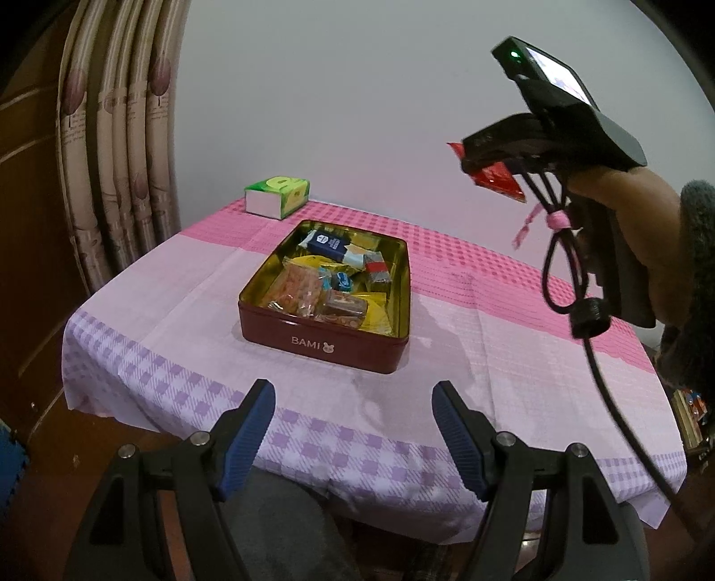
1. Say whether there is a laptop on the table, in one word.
No
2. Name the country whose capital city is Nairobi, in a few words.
Kenya
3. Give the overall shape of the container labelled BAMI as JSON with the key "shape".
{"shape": "rectangular with rounded corners"}
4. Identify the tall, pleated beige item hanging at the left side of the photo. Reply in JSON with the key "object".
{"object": "curtain"}
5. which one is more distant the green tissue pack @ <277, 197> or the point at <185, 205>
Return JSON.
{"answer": "point at <185, 205>"}
